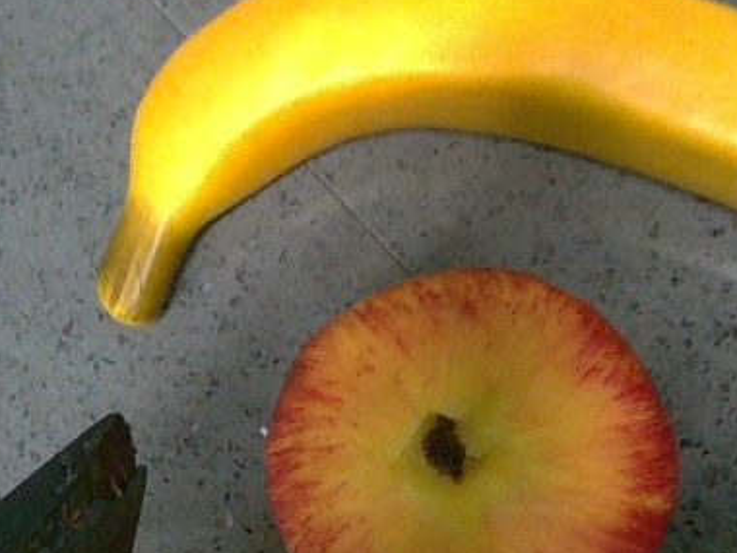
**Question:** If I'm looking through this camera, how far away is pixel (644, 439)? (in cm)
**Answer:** That's 11.2 cm.

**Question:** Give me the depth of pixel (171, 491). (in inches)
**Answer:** 6.9 in, roughly.

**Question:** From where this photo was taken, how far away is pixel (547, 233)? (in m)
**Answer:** Somewhere near 0.182 m.

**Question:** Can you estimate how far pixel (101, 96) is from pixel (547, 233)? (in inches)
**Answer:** I get 4.9 in.

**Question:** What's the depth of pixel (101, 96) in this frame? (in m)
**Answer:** Around 0.212 m.

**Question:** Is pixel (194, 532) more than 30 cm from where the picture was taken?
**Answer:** No

